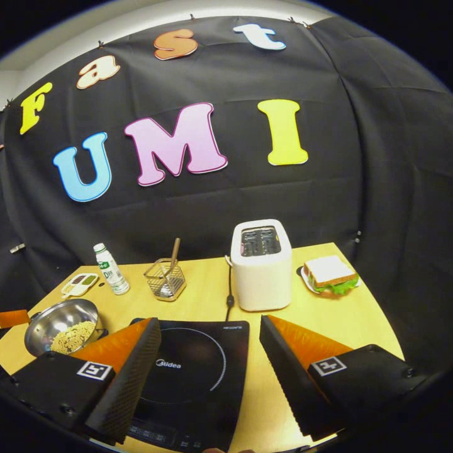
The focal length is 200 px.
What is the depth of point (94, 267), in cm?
89.4
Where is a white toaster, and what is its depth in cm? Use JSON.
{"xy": [262, 264], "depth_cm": 39.2}
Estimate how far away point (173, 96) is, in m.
0.66
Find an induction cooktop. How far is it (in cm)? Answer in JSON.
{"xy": [194, 370], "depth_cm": 25.8}
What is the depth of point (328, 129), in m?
0.68
